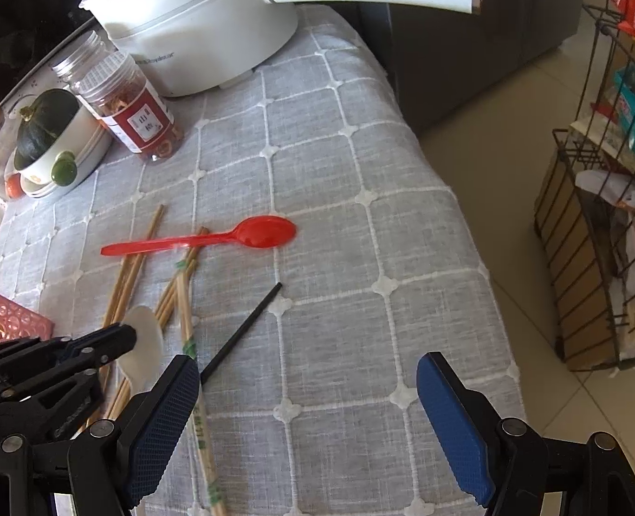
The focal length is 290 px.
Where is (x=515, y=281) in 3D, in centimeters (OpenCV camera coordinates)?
(32.3, 3.8, 49.0)

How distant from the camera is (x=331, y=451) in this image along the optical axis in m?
0.178

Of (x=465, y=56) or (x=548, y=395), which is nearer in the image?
(x=548, y=395)

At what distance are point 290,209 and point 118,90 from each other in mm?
192

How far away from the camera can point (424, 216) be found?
232 millimetres

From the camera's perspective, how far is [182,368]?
9.8cm

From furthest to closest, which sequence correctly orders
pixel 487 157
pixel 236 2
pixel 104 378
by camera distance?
pixel 487 157
pixel 236 2
pixel 104 378

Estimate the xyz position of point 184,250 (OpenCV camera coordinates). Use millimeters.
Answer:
(-109, -6, 267)

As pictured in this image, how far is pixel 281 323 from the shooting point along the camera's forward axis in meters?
0.222

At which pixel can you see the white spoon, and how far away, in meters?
[145,340], 0.217 meters

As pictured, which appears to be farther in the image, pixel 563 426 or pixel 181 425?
pixel 563 426

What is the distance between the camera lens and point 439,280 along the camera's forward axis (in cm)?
20.9

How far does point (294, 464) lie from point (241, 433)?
4.0cm

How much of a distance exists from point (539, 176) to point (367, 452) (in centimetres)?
62.7

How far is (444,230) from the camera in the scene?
0.736ft

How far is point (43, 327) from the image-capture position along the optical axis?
259 millimetres

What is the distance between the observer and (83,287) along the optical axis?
0.917ft

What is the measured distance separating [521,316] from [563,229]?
15.9 cm
